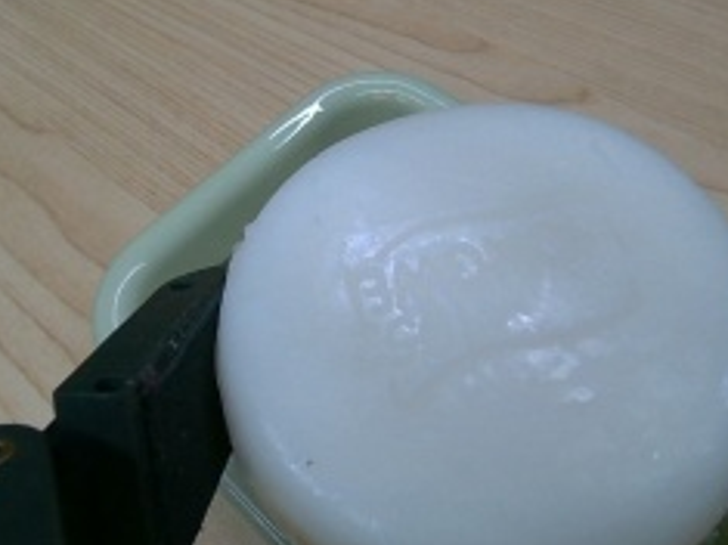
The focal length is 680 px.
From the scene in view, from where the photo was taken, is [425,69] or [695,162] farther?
[425,69]

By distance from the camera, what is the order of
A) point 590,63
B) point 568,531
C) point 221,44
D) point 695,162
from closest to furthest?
point 568,531, point 695,162, point 590,63, point 221,44

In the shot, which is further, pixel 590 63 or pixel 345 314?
pixel 590 63

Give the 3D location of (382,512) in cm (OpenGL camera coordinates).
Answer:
(0.2, -2.4, -6.7)

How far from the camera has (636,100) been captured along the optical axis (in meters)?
0.17

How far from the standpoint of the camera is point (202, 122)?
0.632 feet

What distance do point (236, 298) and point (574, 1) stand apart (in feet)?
0.53

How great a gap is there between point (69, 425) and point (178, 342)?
14 millimetres

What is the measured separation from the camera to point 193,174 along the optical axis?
7.22 inches

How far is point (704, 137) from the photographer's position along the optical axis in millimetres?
165

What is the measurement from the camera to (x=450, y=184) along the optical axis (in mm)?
81

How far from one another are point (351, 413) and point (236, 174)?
7.9 centimetres

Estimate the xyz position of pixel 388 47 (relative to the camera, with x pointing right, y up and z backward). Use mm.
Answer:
(8, 65, -197)

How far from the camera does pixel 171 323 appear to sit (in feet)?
0.27

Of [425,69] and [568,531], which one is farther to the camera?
[425,69]

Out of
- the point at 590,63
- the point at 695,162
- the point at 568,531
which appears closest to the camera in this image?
the point at 568,531

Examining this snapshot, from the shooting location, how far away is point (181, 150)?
0.19 metres

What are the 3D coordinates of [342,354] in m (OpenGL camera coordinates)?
(-0.002, -0.009, -0.074)

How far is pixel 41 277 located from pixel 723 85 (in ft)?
0.60

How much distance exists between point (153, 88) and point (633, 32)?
0.457 ft

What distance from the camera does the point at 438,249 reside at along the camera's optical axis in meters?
0.08

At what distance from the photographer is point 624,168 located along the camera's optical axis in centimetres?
8.0

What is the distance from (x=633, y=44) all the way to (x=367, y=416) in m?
0.16
